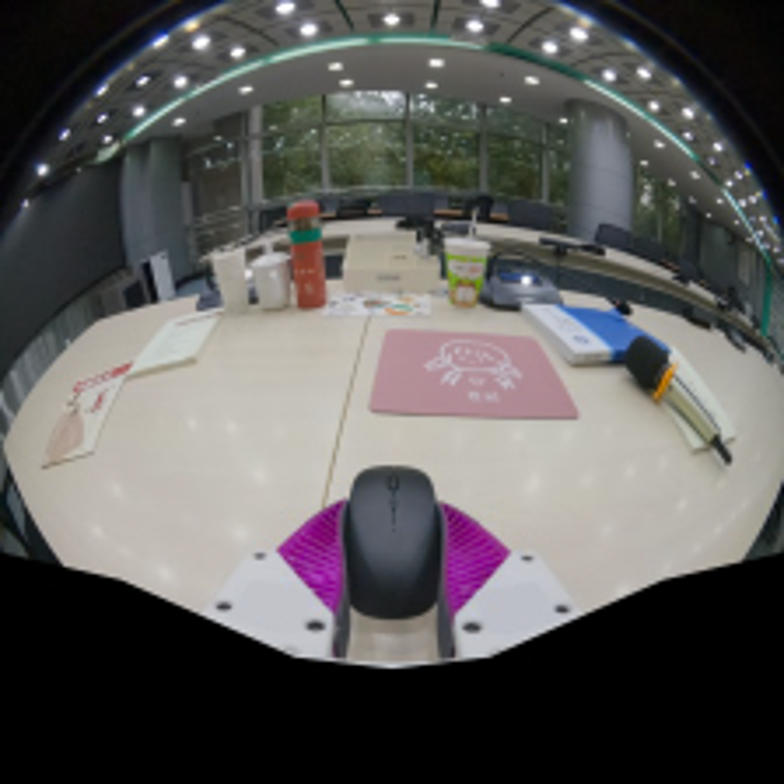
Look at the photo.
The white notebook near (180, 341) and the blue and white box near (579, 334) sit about 75 centimeters from each other.
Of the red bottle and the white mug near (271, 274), the white mug is less tall.
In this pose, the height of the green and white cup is 13 centimeters.
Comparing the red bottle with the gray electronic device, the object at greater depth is the gray electronic device.
